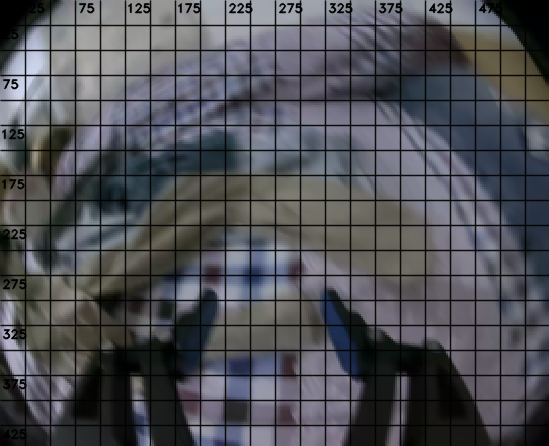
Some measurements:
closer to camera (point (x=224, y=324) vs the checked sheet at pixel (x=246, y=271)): Point (x=224, y=324)
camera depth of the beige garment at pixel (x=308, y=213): 8.4 inches
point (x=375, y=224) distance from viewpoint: 7.7 inches
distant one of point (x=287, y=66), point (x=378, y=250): Point (x=287, y=66)
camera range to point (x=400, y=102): 16.5 inches
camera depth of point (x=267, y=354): 5.8 inches
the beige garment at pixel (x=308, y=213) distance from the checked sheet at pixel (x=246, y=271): 3.4 inches
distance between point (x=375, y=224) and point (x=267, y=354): 6.3 inches
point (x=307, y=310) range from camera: 6.5 inches
